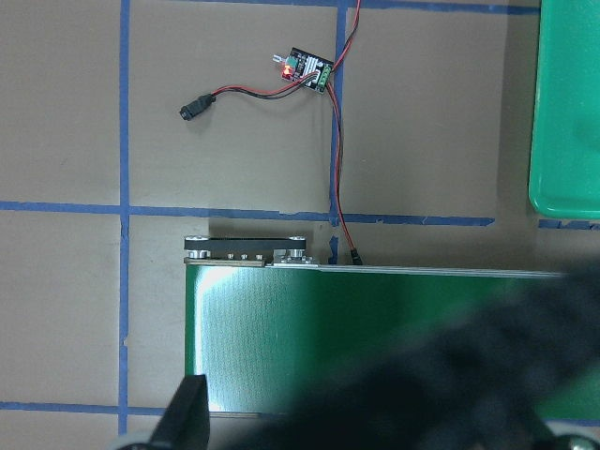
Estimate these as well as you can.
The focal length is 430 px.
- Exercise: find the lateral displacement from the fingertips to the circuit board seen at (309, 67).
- That's 0.7 cm to the left.
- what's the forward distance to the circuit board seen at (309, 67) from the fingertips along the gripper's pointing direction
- Still 34.4 cm.
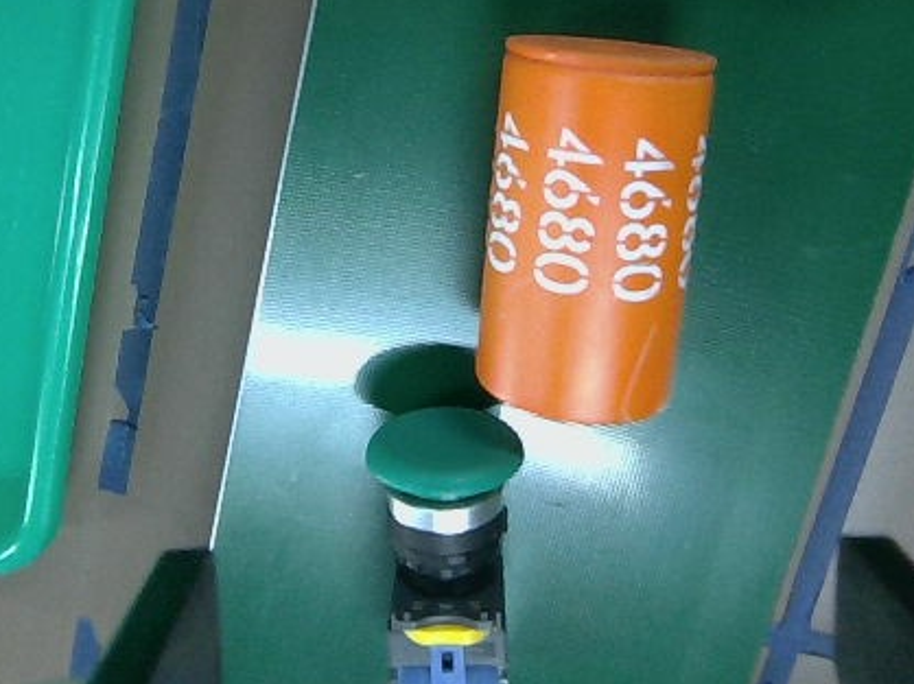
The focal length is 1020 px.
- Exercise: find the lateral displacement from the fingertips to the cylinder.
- That's 1.9 cm to the right.
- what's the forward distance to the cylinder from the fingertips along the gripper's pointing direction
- Still 5.3 cm.
